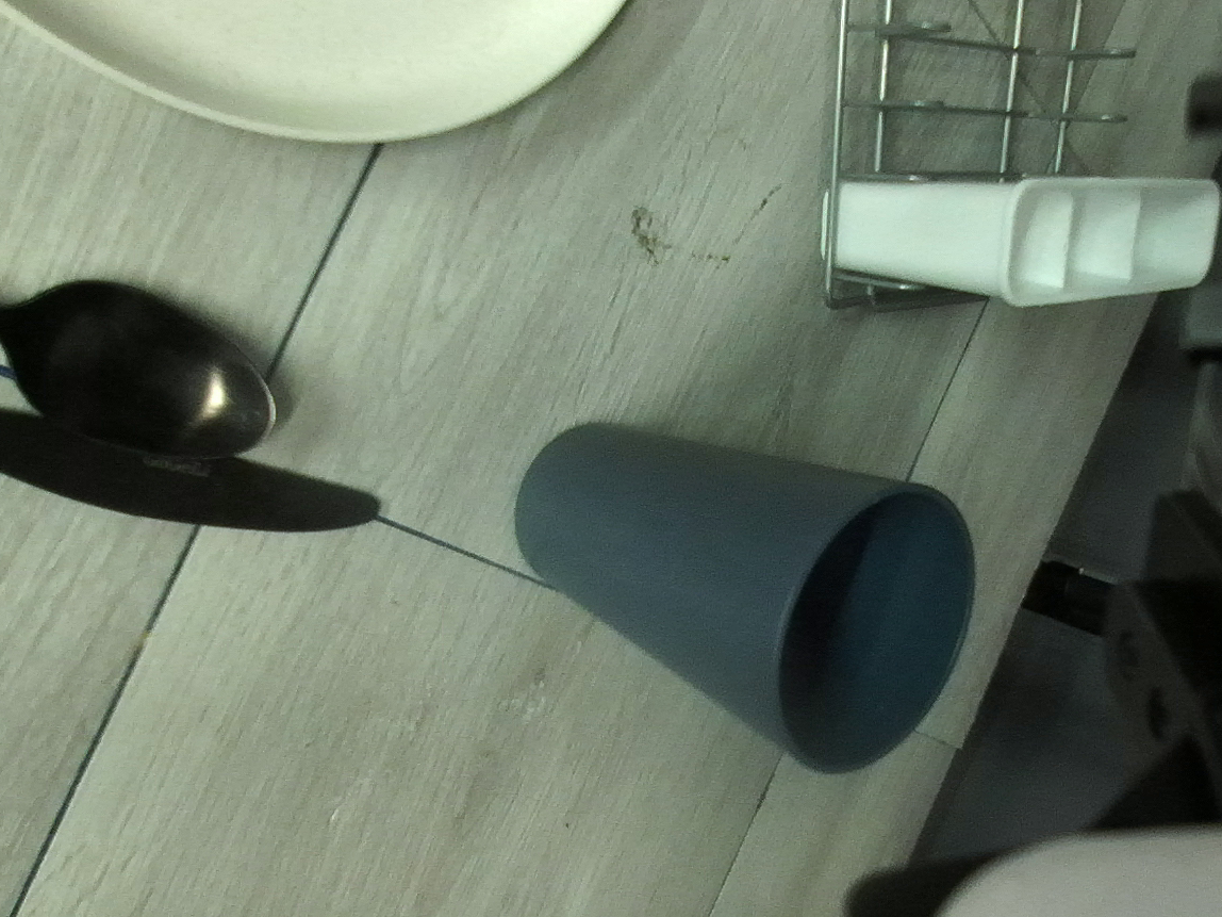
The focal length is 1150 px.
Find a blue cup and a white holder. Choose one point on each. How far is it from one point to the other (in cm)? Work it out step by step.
Blue cup: at (691, 554), depth ≈ 32.2 cm
White holder: at (1031, 239), depth ≈ 41.0 cm
Gap across the image ≈ 16.2 cm
Depth gap = 41.0 - 32.2 = 8.8 cm
Total distance = sqrt(gap across the image^2 + depth gap^2) = sqrt(16.2^2 + 8.8^2) = 18.4 cm
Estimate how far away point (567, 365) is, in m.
0.408
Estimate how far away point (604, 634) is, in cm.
45.6
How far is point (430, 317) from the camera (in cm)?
36.5
